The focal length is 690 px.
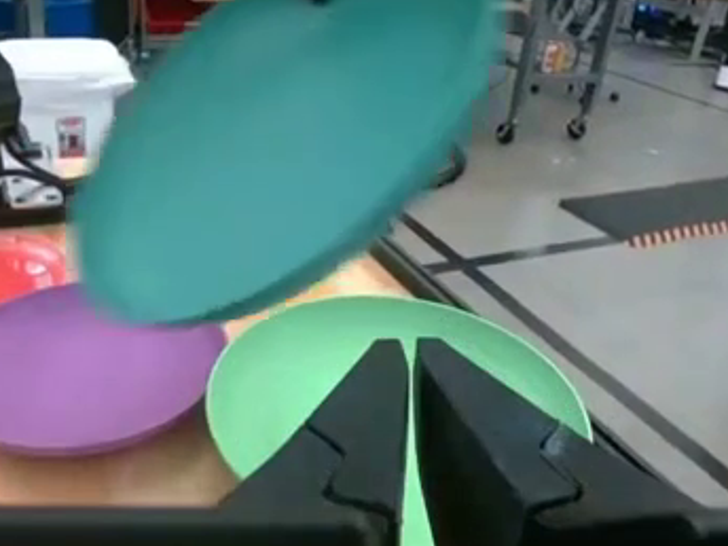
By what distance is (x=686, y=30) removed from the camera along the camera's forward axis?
16.195 feet

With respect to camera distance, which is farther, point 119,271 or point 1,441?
point 1,441

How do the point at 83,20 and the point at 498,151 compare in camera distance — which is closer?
the point at 83,20

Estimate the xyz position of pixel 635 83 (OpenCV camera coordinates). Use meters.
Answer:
(1.853, -1.296, 4.693)

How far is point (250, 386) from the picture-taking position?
0.459 meters

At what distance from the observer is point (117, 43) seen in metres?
3.296

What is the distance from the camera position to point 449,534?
0.285 ft

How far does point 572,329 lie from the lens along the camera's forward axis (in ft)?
6.813

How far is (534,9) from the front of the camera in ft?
9.712

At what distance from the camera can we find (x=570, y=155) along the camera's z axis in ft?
11.063

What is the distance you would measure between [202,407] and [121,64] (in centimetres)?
173.8

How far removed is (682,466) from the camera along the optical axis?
164.2 centimetres

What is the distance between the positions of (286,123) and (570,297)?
201.5cm

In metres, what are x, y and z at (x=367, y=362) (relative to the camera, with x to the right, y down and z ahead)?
(0.000, 0.012, 0.096)

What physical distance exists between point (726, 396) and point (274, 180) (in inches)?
74.94

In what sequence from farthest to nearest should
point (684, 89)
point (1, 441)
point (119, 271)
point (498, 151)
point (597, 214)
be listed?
point (684, 89) > point (498, 151) > point (597, 214) > point (1, 441) > point (119, 271)

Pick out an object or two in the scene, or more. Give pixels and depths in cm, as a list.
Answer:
- light green plate [305,379]: 48.5 cm

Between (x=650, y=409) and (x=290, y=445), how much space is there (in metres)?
1.907
